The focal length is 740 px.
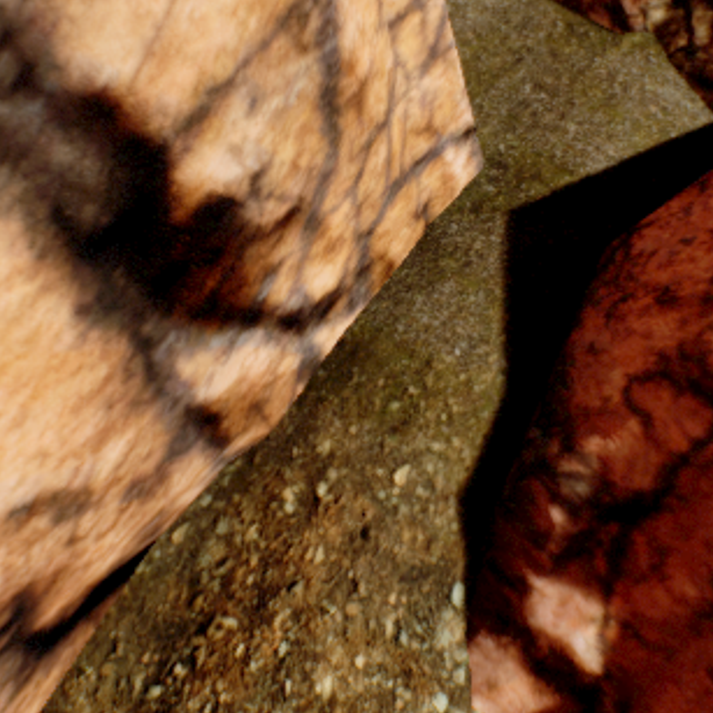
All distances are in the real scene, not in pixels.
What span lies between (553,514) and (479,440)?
1119 mm

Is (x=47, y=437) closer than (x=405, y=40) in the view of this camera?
Yes

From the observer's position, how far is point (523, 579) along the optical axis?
266 inches

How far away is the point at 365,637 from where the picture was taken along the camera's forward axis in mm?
6900

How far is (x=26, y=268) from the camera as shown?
430 cm

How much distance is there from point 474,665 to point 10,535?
3.86 meters

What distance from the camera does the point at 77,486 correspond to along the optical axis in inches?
232

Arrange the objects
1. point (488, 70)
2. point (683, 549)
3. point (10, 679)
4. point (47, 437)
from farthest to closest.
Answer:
point (488, 70), point (10, 679), point (683, 549), point (47, 437)

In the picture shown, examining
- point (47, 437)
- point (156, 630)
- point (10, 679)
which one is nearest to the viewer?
point (47, 437)

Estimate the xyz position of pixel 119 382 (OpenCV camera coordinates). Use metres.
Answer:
(-1.70, 0.13, 5.63)

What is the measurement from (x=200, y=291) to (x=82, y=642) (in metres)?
3.79

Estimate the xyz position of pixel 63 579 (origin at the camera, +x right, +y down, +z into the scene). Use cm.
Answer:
(-228, 167, 645)

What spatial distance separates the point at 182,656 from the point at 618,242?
5.99 meters

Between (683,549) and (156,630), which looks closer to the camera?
(683,549)

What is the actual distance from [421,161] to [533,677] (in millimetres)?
5208

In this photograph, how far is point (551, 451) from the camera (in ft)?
22.7

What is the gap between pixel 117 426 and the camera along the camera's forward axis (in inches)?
233

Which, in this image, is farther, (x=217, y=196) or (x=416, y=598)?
(x=416, y=598)

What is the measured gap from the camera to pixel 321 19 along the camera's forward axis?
530 cm

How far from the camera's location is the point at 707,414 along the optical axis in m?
6.23

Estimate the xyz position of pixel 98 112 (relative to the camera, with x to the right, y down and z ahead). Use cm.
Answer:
(-144, -138, 409)

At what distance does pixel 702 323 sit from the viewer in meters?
6.49

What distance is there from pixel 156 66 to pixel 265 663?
5124 millimetres
